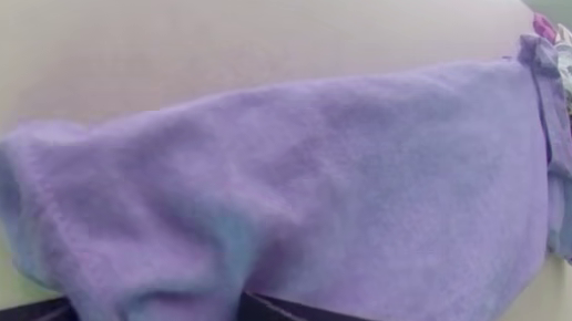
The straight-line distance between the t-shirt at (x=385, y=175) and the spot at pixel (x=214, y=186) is 0.07 m.
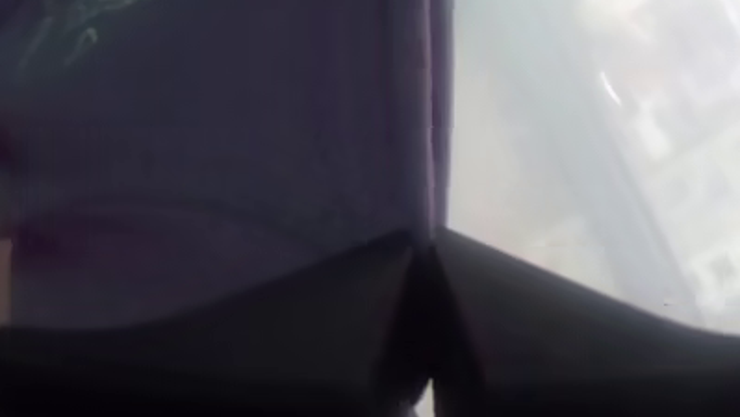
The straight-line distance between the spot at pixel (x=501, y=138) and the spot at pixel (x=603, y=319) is 0.74 m.
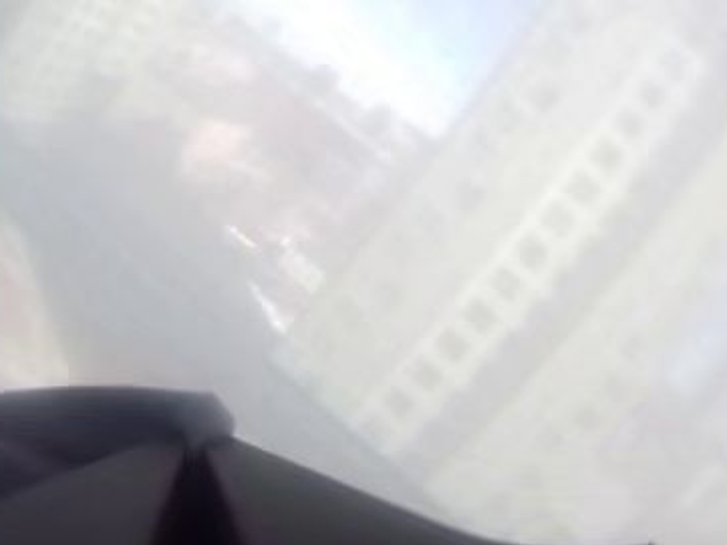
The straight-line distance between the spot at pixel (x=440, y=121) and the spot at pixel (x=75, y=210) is 0.41 m.
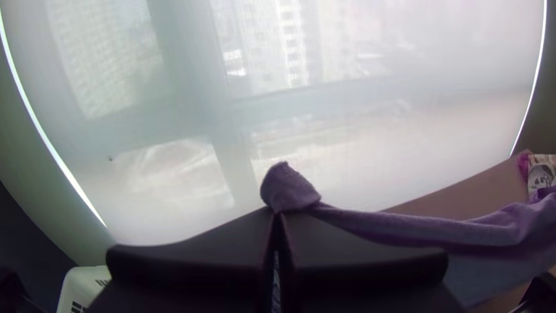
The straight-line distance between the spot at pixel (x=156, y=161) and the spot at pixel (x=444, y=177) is 1.05 m.
